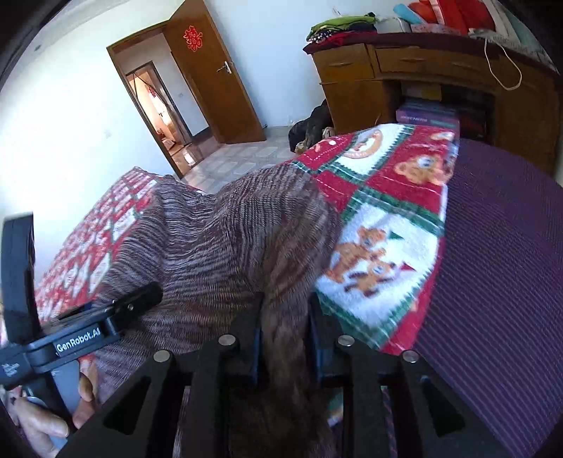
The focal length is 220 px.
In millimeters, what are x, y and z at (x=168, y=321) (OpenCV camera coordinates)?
(-85, 58, 136)

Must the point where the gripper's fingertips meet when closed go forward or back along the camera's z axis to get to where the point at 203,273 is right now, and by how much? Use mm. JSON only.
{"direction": "forward", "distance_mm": 26}

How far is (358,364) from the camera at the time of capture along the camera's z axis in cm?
6.2

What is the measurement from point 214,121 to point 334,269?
293.1 centimetres

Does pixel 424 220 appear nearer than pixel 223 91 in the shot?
Yes

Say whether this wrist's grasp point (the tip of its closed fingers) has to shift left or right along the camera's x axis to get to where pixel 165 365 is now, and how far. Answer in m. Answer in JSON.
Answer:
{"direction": "left", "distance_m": 0.042}

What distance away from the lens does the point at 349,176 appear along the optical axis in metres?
0.181

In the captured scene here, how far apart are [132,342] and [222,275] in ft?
0.299

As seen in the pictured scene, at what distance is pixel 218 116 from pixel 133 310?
2763 millimetres

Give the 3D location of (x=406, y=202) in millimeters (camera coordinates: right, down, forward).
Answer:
(85, -28, 132)

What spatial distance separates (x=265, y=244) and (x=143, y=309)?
10.7cm

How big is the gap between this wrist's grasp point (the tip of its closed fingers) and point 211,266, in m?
0.064

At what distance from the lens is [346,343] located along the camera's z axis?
74 millimetres

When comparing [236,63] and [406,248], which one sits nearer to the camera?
[406,248]

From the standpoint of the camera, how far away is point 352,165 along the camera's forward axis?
0.185m

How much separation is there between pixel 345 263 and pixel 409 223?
2.05 inches

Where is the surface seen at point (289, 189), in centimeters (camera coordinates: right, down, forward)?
(0.4, -3.9, 15.3)

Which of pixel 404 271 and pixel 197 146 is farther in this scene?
pixel 197 146

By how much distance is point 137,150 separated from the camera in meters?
1.817

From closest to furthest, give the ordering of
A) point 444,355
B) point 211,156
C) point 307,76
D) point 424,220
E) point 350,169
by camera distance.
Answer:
point 444,355
point 424,220
point 350,169
point 307,76
point 211,156

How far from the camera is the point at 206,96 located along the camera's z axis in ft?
6.778

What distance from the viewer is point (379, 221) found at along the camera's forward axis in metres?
0.141

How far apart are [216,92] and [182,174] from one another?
1.101 meters

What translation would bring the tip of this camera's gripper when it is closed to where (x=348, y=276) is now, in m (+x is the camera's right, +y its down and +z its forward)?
(0.040, -0.015, 0.003)

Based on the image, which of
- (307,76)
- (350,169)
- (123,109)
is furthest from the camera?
(123,109)

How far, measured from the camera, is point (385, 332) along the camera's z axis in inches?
4.14

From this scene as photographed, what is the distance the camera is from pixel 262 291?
0.117 metres
